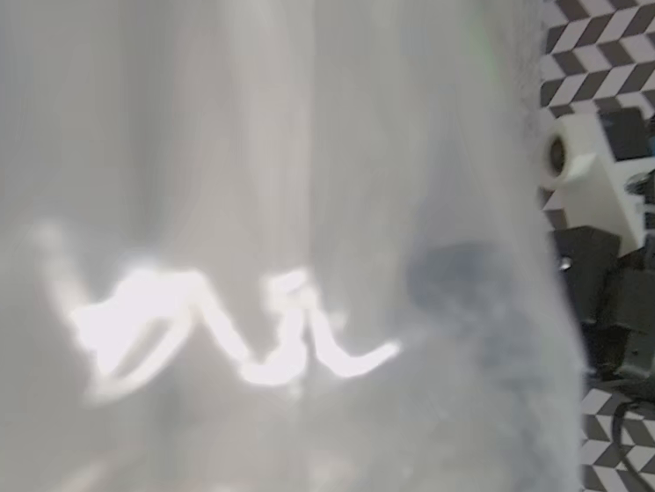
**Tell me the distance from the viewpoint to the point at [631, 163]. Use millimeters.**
354 mm

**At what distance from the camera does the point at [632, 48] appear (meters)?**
0.71 m

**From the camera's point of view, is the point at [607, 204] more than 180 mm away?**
yes

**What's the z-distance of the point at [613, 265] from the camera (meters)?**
0.33 m

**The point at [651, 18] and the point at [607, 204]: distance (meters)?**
0.44 m

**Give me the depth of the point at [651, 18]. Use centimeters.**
70 cm

